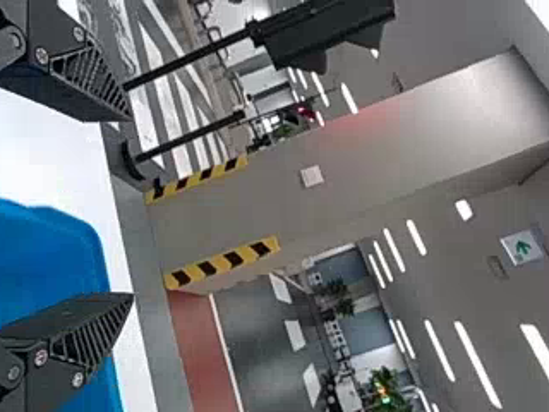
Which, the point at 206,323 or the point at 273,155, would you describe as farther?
the point at 206,323

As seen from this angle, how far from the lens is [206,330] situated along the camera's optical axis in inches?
121.22

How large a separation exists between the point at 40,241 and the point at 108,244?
20.2cm

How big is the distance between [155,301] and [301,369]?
16.485 ft

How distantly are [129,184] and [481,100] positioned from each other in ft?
7.79

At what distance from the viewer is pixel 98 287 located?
0.36 meters

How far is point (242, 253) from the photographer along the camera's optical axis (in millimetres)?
2418

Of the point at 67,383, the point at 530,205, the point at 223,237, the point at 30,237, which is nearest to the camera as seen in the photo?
the point at 67,383

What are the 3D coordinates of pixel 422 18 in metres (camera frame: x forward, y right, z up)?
(3.481, 1.375, 1.748)

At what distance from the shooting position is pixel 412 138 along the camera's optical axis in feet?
7.90

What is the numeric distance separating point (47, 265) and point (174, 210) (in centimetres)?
228.3

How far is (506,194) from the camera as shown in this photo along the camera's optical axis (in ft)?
10.52

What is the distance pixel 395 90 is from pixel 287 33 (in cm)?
318.8

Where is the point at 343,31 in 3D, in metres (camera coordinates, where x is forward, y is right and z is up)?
(1.985, 0.367, 0.928)

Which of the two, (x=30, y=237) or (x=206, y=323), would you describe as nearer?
(x=30, y=237)

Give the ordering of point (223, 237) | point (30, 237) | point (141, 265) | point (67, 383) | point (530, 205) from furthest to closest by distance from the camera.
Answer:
1. point (530, 205)
2. point (223, 237)
3. point (141, 265)
4. point (30, 237)
5. point (67, 383)

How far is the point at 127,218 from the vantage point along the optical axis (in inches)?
90.33

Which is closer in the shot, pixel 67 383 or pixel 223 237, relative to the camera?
pixel 67 383

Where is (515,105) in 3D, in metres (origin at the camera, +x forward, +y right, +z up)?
(2.337, 1.487, 0.621)

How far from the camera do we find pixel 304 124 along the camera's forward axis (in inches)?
337.98

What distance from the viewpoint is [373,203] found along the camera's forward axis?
7.645 feet

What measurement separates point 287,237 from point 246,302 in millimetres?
2453

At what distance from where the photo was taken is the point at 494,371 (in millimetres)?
5166
